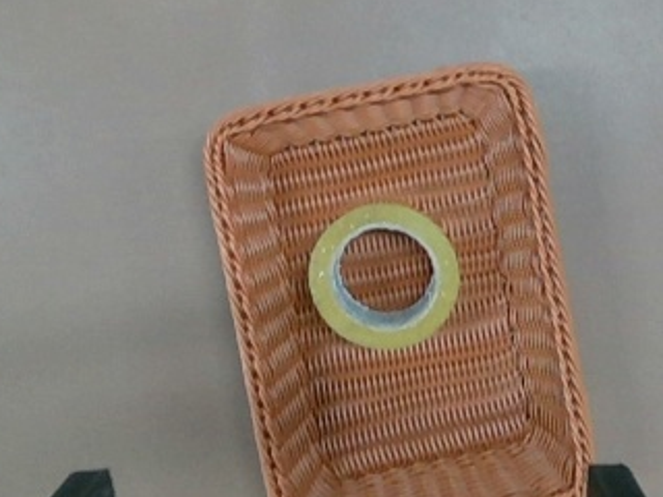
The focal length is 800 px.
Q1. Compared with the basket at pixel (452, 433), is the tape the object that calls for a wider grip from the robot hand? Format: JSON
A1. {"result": "no"}

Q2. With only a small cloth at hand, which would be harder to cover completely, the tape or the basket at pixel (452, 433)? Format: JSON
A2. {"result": "the basket"}

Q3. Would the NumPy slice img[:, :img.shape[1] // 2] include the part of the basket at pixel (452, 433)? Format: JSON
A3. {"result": "no"}

